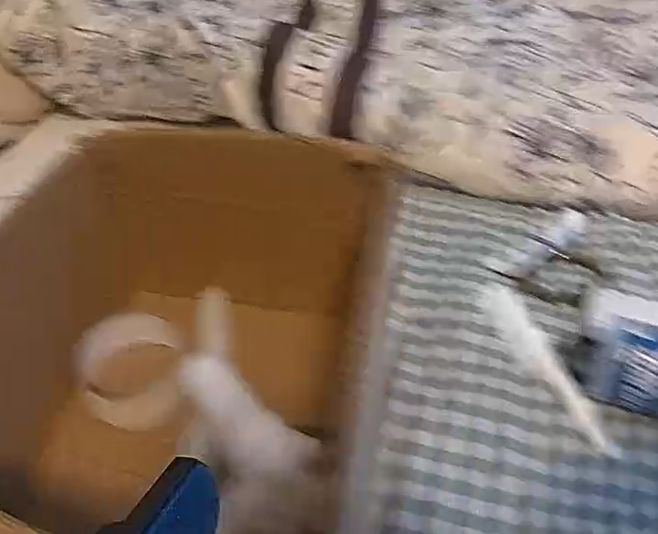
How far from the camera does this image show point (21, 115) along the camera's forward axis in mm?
742

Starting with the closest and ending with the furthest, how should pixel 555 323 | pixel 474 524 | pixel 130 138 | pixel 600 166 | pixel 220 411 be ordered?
pixel 474 524
pixel 220 411
pixel 130 138
pixel 555 323
pixel 600 166

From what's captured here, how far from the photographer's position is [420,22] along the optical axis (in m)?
0.695

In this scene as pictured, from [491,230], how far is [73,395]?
381 mm

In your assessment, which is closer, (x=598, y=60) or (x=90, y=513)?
(x=90, y=513)

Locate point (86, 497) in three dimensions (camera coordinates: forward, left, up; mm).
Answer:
(312, 157, -136)

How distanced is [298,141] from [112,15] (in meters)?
0.464

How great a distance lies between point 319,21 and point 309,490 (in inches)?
25.03

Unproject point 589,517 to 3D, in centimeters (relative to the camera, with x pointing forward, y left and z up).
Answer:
(28.6, -14.8, -14.8)

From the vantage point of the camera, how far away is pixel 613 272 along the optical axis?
17.97 inches

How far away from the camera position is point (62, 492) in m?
0.314

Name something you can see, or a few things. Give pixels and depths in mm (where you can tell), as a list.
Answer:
- white-and-blue container [642, 359]: 317 mm
- white tape ring [129, 369]
- floral pillow [490, 50]: 644 mm

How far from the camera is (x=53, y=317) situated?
34.7cm

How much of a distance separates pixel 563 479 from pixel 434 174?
1.066ft

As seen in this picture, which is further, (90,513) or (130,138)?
(130,138)

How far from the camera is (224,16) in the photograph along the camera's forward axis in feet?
1.956

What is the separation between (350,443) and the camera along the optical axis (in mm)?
196

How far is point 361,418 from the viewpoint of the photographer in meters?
0.207
